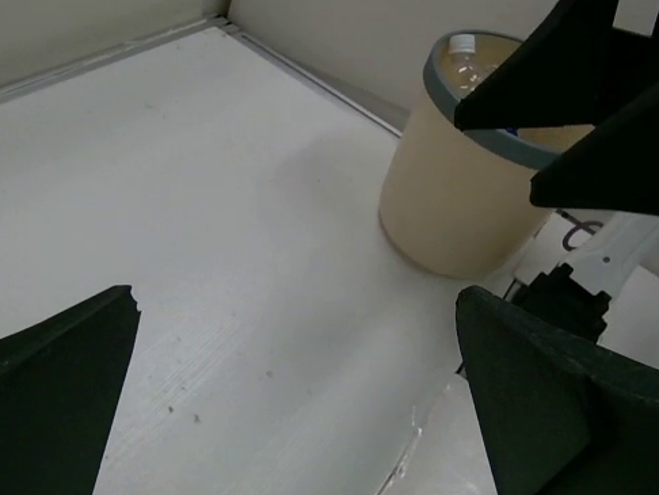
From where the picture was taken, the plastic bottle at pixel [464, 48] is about 632 mm away.
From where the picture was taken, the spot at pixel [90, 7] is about 801 mm away.
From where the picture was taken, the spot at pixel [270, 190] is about 747 mm away.
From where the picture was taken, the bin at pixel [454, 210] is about 631 mm away.
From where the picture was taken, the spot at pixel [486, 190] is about 592 mm away.
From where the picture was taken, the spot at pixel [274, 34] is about 1022 mm away.
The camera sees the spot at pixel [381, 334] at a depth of 643 mm.
